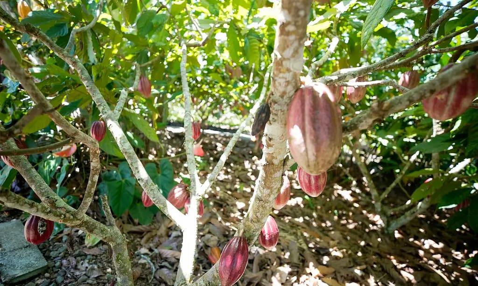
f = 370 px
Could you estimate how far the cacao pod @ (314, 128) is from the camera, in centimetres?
71.2cm

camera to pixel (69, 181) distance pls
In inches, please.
85.7in

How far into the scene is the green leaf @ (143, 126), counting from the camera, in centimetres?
176.2cm

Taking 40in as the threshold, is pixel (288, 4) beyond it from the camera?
no

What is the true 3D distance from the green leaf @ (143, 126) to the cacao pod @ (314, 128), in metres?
1.214m

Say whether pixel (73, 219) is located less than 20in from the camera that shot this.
no

